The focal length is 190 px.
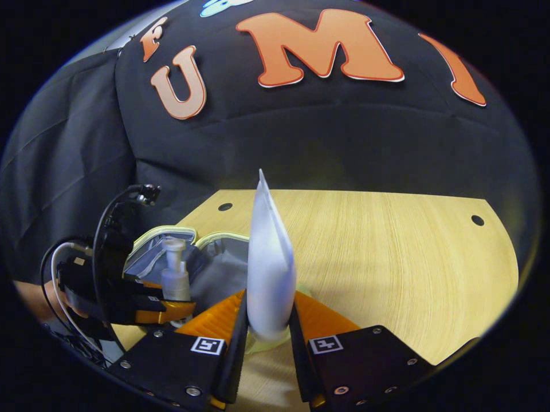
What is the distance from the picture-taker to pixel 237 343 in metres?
0.069

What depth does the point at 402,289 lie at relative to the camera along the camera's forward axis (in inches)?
9.48

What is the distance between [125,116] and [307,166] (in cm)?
91.9

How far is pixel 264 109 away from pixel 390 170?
1.312ft

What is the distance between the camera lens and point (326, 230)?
0.438m

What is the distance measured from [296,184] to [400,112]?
0.419 metres

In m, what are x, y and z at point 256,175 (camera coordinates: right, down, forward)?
(-0.062, -0.120, 0.633)

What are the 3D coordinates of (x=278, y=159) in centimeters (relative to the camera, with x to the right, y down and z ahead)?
(1.1, -16.5, 55.6)

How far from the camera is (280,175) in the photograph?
0.598 metres

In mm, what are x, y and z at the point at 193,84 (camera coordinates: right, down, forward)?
(-250, -448, 423)

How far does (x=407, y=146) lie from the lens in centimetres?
36.6

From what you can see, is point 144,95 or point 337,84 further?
point 144,95

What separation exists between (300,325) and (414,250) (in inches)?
14.64

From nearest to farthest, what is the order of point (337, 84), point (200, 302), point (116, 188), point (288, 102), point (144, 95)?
point (200, 302)
point (337, 84)
point (288, 102)
point (144, 95)
point (116, 188)

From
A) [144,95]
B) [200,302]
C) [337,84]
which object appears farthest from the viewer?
[144,95]

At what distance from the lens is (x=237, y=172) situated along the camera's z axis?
64.5cm

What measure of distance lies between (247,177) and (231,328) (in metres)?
0.605

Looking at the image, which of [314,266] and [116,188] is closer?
[314,266]

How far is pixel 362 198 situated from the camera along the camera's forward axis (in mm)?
525

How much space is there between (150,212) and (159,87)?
704mm

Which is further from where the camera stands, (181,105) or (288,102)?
(181,105)

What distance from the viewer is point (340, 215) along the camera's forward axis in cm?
47.9

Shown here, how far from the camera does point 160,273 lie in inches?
13.25
